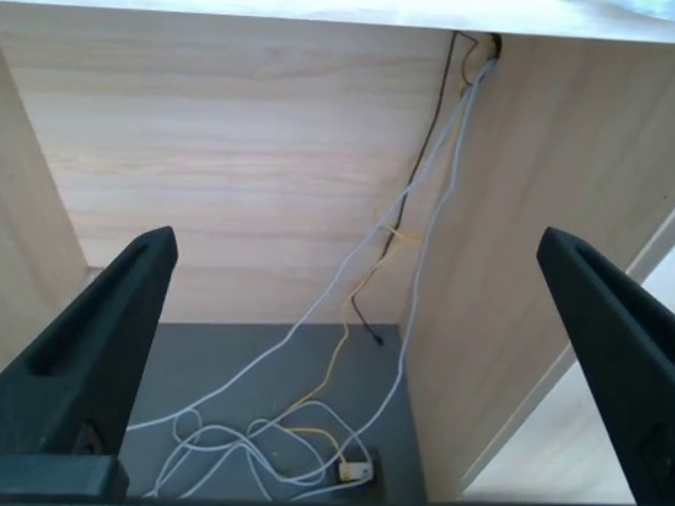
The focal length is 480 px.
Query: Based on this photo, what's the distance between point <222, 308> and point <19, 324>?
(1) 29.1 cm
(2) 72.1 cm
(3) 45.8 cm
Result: 3
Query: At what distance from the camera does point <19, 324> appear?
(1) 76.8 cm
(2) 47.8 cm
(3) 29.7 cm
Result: 1
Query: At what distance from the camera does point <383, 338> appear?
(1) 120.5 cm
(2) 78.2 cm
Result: 1
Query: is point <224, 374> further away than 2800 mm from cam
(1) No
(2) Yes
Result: 1
